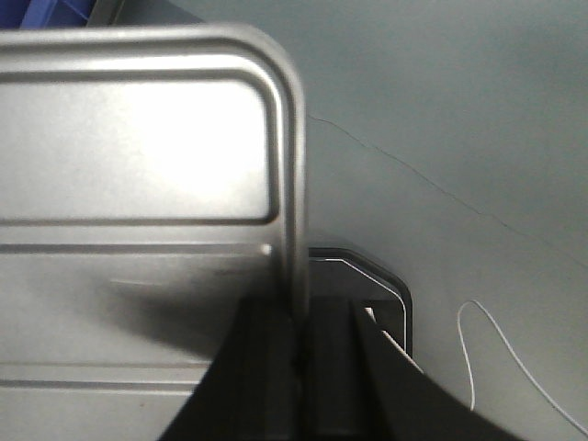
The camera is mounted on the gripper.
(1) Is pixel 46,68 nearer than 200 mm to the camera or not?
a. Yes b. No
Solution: a.
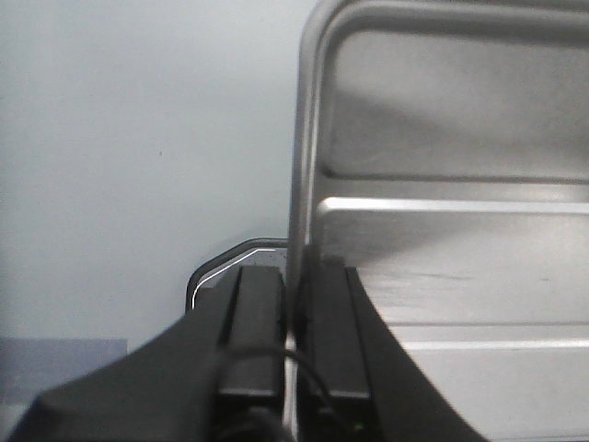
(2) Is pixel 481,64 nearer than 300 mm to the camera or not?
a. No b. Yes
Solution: b.
